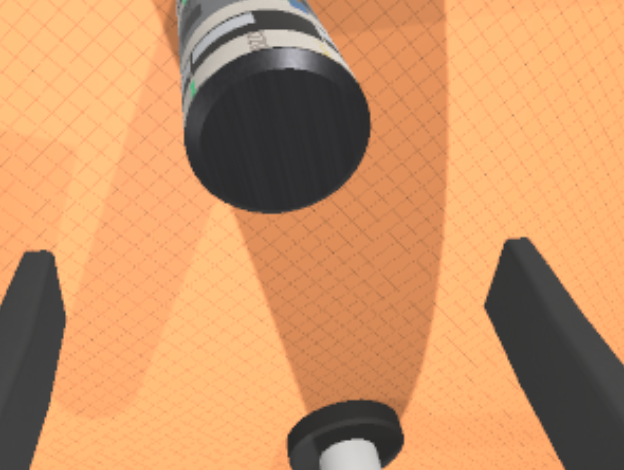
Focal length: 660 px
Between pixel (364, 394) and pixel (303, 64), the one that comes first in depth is pixel (303, 64).
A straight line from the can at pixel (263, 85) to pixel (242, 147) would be 2 centimetres long.
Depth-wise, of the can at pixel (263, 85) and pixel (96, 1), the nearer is the can at pixel (263, 85).
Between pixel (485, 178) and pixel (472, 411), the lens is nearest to pixel (485, 178).
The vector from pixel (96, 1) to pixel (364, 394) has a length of 33 centimetres.
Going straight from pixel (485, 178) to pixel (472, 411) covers 23 centimetres.
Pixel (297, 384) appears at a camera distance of 46 centimetres.
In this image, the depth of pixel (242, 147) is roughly 18 centimetres.
